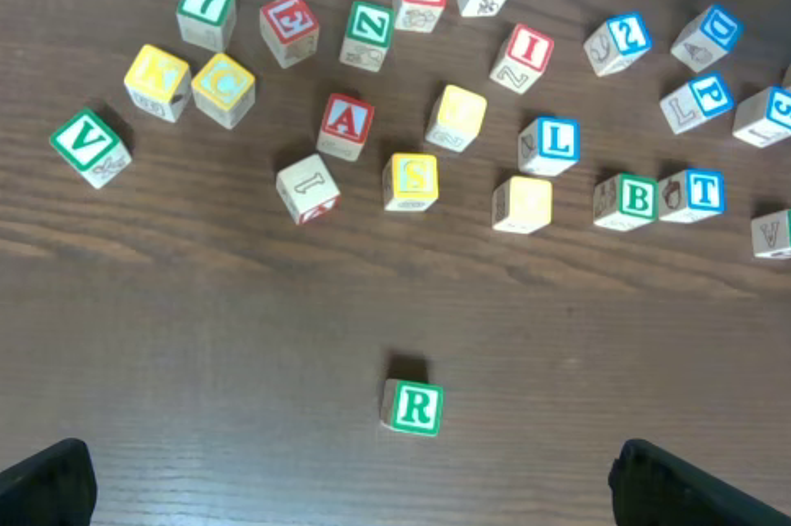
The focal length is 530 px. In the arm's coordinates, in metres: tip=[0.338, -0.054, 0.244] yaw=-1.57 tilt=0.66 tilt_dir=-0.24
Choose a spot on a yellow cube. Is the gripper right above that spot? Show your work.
Yellow cube: at (525, 193)
Where the gripper would land: (276, 403)
Error right in the image: about 0.159 m
Error up in the image: about 0.139 m
Image right, in the arm's axes = (cos(yaw), sin(yaw)) = (cos(-1.57), sin(-1.57)) = (0.001, -1.000)
Image up, in the arm's axes = (-sin(yaw), cos(yaw)) = (1.000, 0.001)
Move = error right * image right + error up * image up = 0.159 * (0.001, -1.000) + 0.139 * (1.000, 0.001) = (0.139, -0.159) m
New position = tip + move = (0.338, -0.054) + (0.139, -0.159) = (0.477, -0.213) m
Distance to move = sqrt(0.139^2 + (-0.159)^2) = 0.211 m
Lined up (within 0.02 m)? 0.211 >= 0.02, so no
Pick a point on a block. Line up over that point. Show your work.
Block: at (223, 84)
Where the gripper would land: (276, 403)
Error right in the image: about -0.041 m
Error up in the image: about 0.198 m
Image right, in the arm's axes = (cos(yaw), sin(yaw)) = (cos(-1.57), sin(-1.57)) = (0.001, -1.000)
Image up, in the arm's axes = (-sin(yaw), cos(yaw)) = (1.000, 0.001)
Move = error right * image right + error up * image up = -0.041 * (0.001, -1.000) + 0.198 * (1.000, 0.001) = (0.198, 0.041) m
New position = tip + move = (0.338, -0.054) + (0.198, 0.041) = (0.536, -0.013) m
Distance to move = sqrt(0.198^2 + 0.041^2) = 0.202 m
Already lined up (within 0.02 m)? 0.202 >= 0.02, so no
